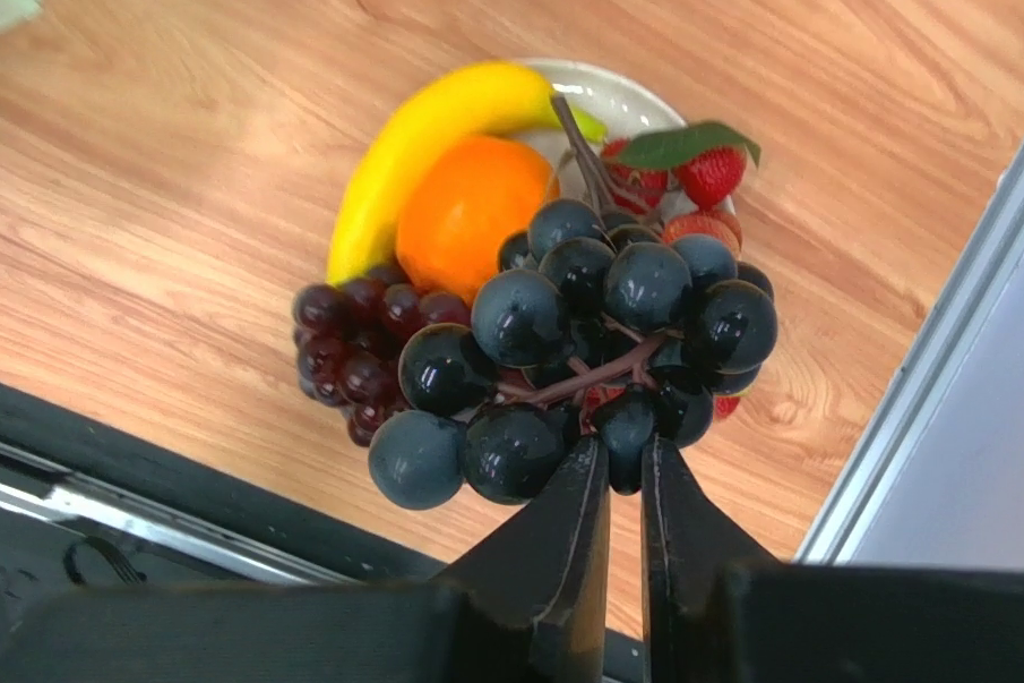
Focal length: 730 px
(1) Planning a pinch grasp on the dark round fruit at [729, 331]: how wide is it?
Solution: 1.9 cm
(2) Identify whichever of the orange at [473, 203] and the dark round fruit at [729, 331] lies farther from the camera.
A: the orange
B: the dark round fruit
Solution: A
